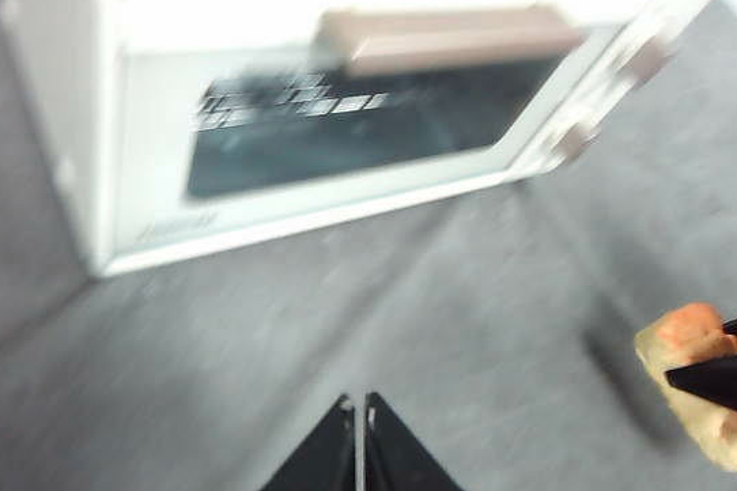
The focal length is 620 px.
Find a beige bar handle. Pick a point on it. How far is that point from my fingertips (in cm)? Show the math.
Where the fingertips would meet: at (360, 389), depth ~ 13.3 cm
Beige bar handle: at (375, 42), depth ~ 23.9 cm
Ahead = object depth - fingertip depth = 23.9 - 13.3 = 10.6 cm
Right of the fingertips ~ 0.6 cm
Down from the fingertips ~ -11.3 cm
Distance = sqrt(ahead**2 + right**2 + down**2) = sqrt(10.6**2 + 0.6**2 + (-11.3)**2) = 15.5 cm
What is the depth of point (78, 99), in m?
0.26
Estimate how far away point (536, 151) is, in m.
0.47
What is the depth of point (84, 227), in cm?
31.4
